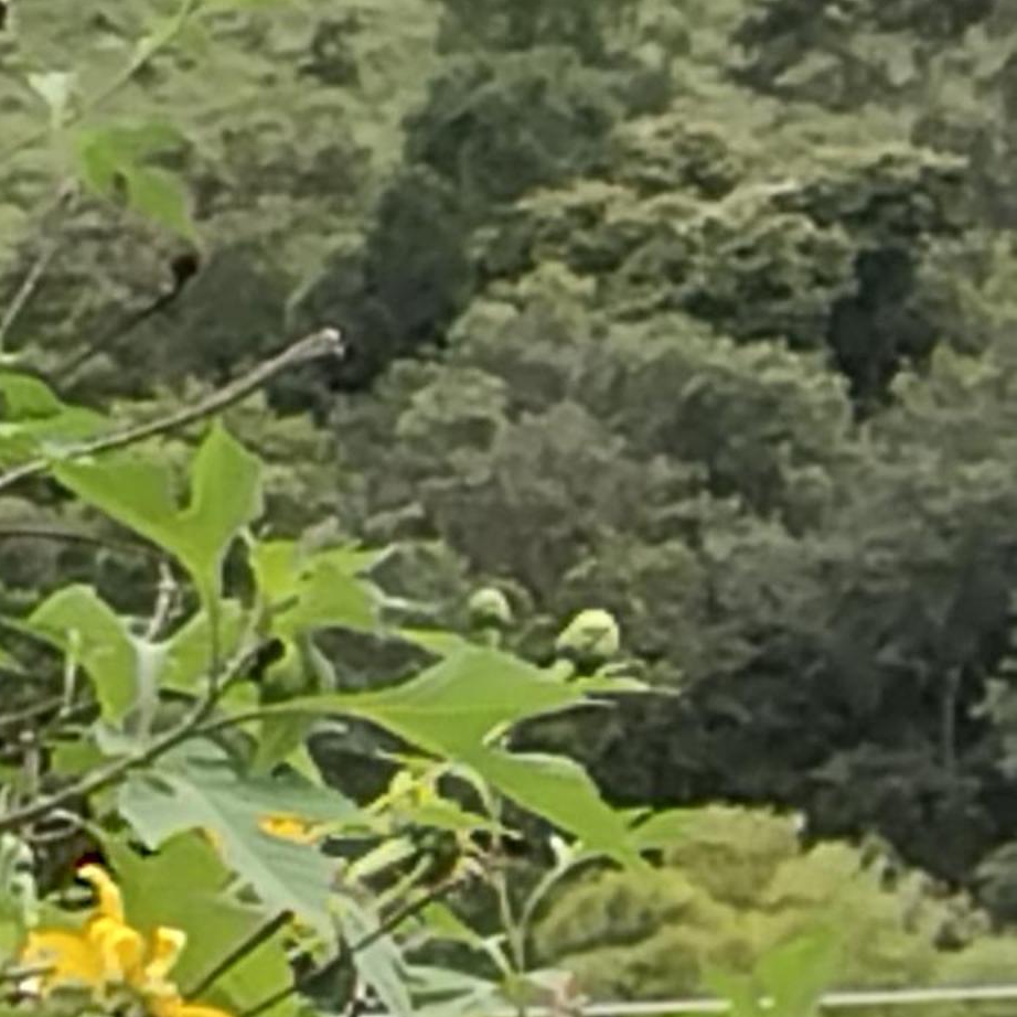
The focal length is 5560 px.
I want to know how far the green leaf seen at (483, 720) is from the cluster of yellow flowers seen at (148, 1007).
13 cm
